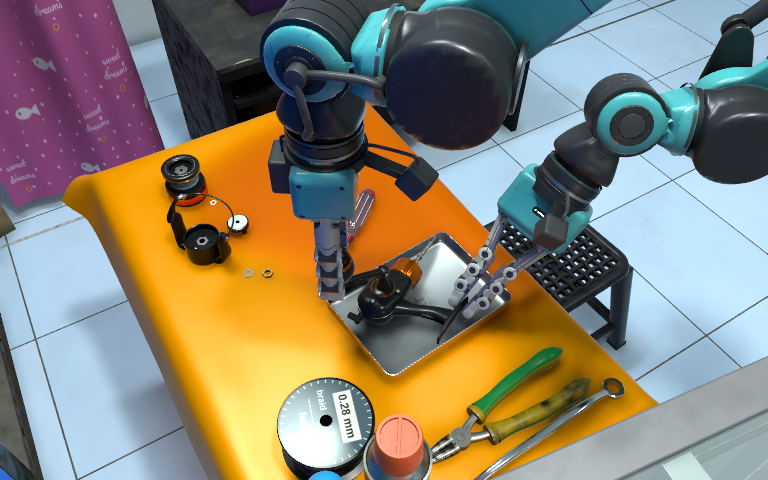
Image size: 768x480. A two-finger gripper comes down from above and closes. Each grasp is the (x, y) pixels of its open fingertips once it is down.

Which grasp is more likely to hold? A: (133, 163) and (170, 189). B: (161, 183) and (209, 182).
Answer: B

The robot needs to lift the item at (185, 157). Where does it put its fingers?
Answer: [[159, 190], [211, 177]]

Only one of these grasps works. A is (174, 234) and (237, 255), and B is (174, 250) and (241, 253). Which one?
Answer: B

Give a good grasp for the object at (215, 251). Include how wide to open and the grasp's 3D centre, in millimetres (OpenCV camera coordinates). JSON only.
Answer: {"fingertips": [[175, 265], [234, 224]], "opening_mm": 90, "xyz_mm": [-219, 6, 795]}

